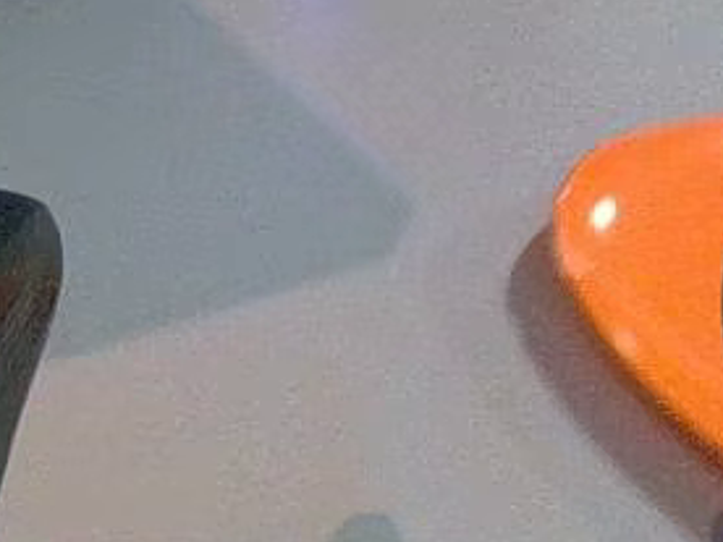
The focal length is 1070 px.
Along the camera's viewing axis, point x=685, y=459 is 24.1 cm out.
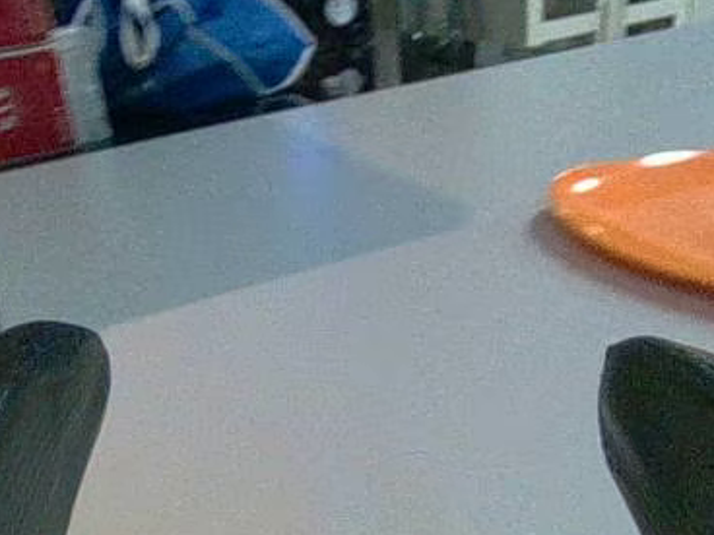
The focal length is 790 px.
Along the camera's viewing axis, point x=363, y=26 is 121.5 cm out.
